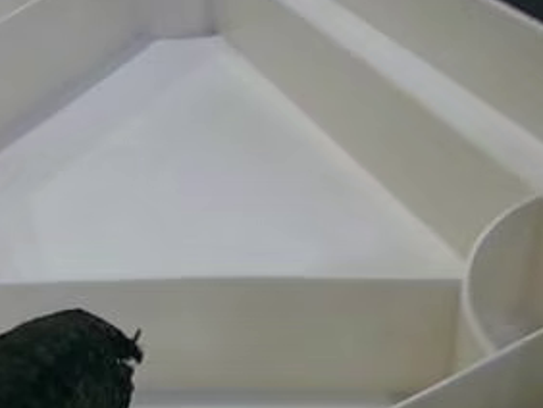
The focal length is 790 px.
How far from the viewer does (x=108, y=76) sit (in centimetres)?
28.4

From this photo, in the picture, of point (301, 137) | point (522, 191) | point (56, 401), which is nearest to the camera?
point (56, 401)

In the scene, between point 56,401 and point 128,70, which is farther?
point 128,70

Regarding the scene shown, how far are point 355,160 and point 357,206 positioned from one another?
0.020 meters

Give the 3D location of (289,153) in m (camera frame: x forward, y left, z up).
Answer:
(0.236, -0.005, 0.015)

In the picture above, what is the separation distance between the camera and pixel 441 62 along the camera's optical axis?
255 mm

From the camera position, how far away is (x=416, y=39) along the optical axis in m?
0.265

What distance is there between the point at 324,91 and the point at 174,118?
0.169ft

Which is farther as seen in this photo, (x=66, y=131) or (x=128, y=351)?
(x=66, y=131)

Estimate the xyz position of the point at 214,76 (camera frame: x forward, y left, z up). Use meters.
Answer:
(0.279, 0.020, 0.045)

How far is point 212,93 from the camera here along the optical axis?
0.269 metres

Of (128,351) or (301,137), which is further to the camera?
(301,137)

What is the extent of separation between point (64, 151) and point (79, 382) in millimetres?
171

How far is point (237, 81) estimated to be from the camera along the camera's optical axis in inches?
10.82

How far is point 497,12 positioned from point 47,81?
14.7 cm

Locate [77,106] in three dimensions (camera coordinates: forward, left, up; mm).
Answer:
(268, 65, 32)

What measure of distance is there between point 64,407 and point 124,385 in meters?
0.020

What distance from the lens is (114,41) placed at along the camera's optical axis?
293 millimetres

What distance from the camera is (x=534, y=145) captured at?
22.0 centimetres

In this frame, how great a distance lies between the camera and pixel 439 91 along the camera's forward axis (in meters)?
0.246

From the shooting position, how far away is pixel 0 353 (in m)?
0.080

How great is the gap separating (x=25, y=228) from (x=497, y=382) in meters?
0.140

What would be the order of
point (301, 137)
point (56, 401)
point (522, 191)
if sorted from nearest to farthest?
point (56, 401) < point (522, 191) < point (301, 137)
